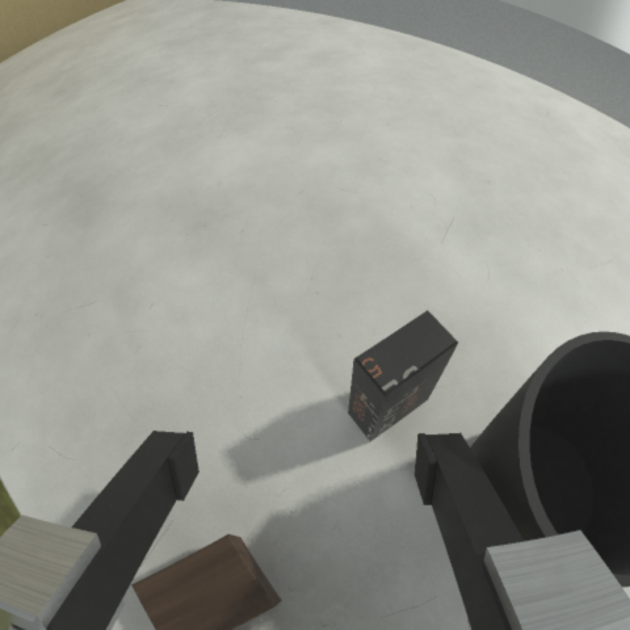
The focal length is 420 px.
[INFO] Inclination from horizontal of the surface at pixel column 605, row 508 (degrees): 86
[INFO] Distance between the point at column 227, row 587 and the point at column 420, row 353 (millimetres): 105
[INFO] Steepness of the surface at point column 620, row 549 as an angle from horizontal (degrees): 88
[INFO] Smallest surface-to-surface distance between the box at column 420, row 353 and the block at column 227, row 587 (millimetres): 67
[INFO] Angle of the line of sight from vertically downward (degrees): 33
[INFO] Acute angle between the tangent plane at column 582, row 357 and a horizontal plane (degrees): 90
